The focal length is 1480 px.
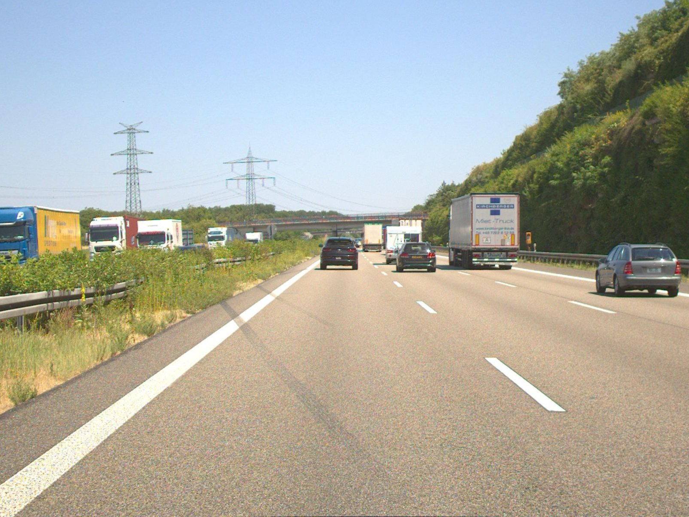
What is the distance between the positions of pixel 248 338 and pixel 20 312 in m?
3.92

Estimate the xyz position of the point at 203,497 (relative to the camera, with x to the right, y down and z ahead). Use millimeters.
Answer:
(-839, 1407, 8774)

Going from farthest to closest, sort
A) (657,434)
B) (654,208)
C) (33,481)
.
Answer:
(654,208) > (657,434) > (33,481)

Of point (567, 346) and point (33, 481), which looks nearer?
point (33, 481)

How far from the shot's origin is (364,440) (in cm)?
1129

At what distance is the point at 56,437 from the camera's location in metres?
11.5

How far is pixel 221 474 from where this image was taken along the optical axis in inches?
380

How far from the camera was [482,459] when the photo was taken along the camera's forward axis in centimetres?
1033

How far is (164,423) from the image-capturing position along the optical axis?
1222cm

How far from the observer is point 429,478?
9479 mm

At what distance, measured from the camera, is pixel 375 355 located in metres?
19.6

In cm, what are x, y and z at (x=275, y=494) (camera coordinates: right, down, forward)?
(-42, 142, 893)

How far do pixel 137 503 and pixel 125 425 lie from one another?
358 centimetres

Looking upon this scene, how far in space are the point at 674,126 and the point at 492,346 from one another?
58027 mm

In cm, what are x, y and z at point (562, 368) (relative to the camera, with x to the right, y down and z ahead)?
(260, 131, 1762)

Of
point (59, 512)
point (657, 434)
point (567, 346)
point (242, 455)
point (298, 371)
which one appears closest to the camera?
point (59, 512)

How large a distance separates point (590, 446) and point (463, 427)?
4.33ft

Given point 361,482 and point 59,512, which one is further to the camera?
point 361,482

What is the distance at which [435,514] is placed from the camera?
27.2 ft

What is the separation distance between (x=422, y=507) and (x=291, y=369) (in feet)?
29.5

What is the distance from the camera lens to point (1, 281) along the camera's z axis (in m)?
18.5

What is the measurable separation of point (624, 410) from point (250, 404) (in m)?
3.41

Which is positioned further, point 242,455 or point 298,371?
point 298,371
